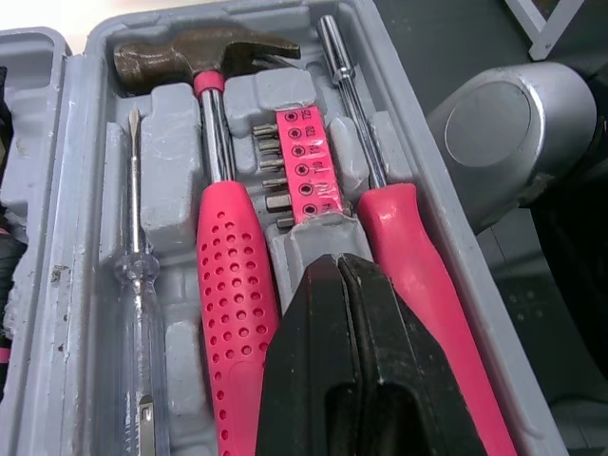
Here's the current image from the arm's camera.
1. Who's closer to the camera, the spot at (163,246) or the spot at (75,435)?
The spot at (75,435).
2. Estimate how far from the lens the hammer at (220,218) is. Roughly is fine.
115 millimeters.
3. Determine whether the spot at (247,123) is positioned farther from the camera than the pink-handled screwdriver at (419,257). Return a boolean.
True
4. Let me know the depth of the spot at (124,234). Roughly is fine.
116 millimeters.
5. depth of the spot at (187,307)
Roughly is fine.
113 millimeters.
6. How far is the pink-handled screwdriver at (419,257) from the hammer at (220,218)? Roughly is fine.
61 millimeters.
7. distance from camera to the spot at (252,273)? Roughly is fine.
108 millimeters.
